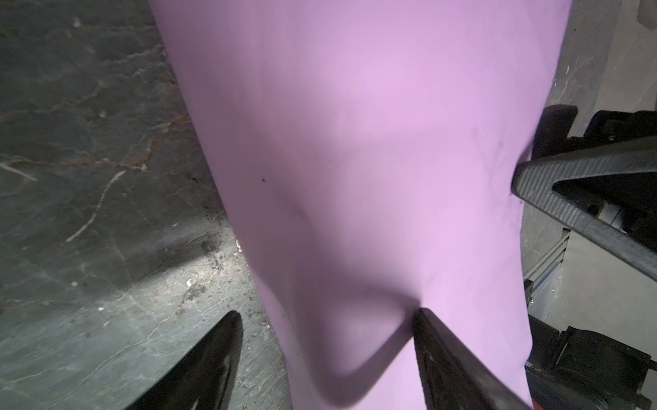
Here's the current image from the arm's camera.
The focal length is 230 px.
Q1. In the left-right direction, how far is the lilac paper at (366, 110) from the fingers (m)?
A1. Right 0.009 metres

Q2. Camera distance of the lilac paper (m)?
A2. 0.049 metres

